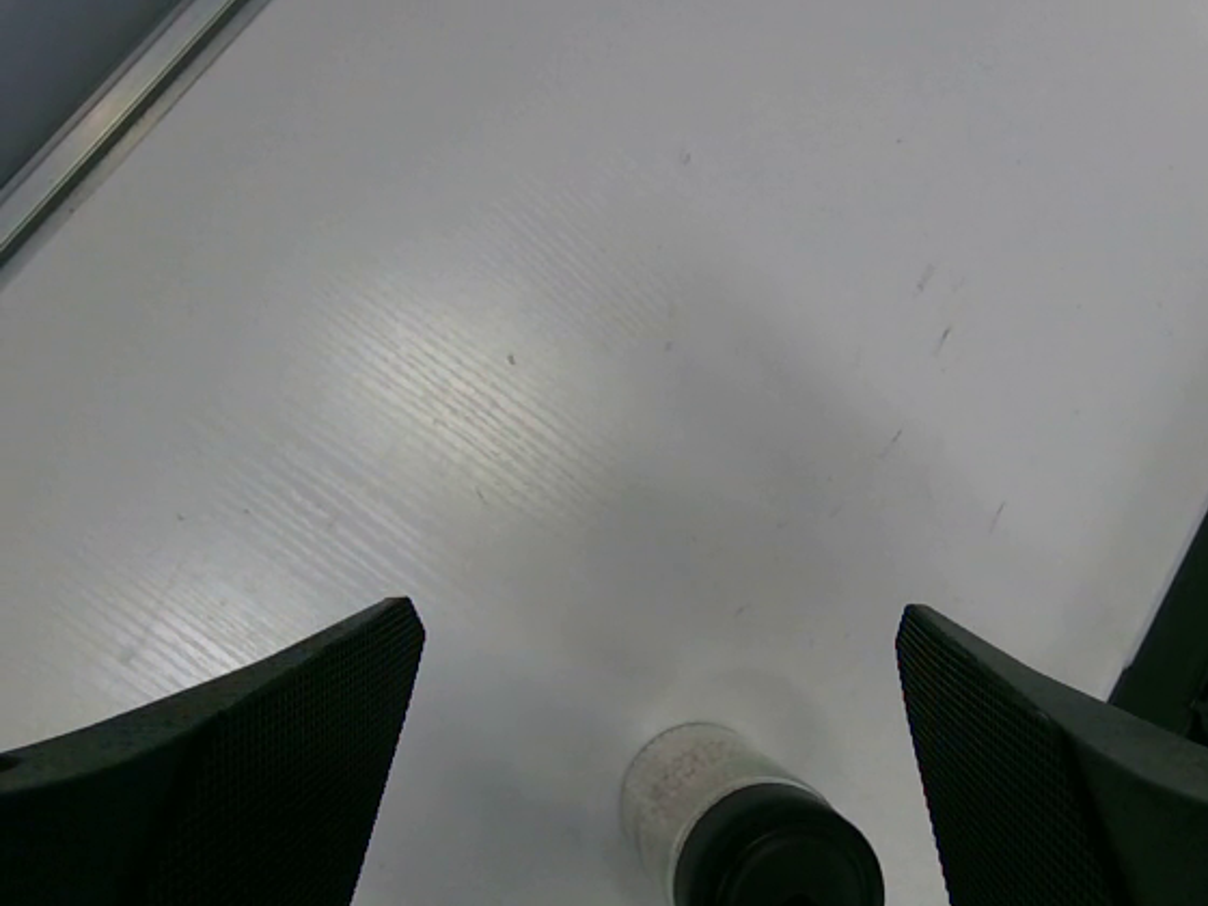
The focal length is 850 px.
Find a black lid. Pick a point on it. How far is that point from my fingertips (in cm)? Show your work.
Where the fingertips would meet: at (653, 617), depth ≈ 14.9 cm
Black lid: at (779, 879), depth ≈ 24.6 cm
Ahead = object depth - fingertip depth = 24.6 - 14.9 = 9.7 cm
Right of the fingertips ≈ 3.3 cm
Down from the fingertips ≈ 8.8 cm
Distance = √(ahead² + right² + down²) = √(9.7² + 3.3² + 8.8²) = 13.5 cm
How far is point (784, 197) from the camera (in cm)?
36.7
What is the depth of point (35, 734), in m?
0.292
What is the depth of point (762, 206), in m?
0.364
